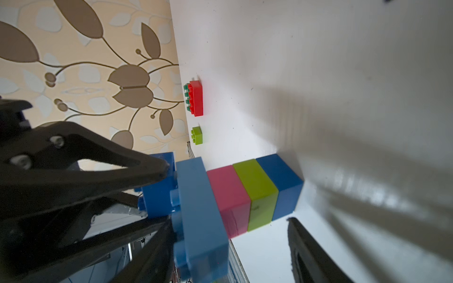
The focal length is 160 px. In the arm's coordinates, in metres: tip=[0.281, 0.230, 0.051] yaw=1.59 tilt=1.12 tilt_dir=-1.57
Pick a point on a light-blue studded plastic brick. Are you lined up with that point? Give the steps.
Light-blue studded plastic brick: at (200, 250)
Going straight down, the gripper lands at: (239, 225)
Offset right in the image ≈ 0.015 m (measured parallel to the ground, though from here the point appears left of the landing spot)
Offset up in the image ≈ 0.018 m (measured parallel to the ground, though from here the point appears below the landing spot)
Image right, in the arm's axes = (cos(yaw), sin(yaw)) = (cos(1.59), sin(1.59)) = (-0.019, 1.000)
Image up, in the arm's axes = (-sin(yaw), cos(yaw)) = (-1.000, -0.019)
Move = offset right * image right + offset up * image up = 0.015 * (-0.019, 1.000) + 0.018 * (-1.000, -0.019) = (-0.018, 0.015) m
Goal = tip + move = (0.281, 0.230) + (-0.018, 0.015) = (0.263, 0.245) m
Length of the move = sqrt((-0.018)^2 + 0.015^2) = 0.023 m
Lined up (within 0.02 m)? 0.023 >= 0.02, so no
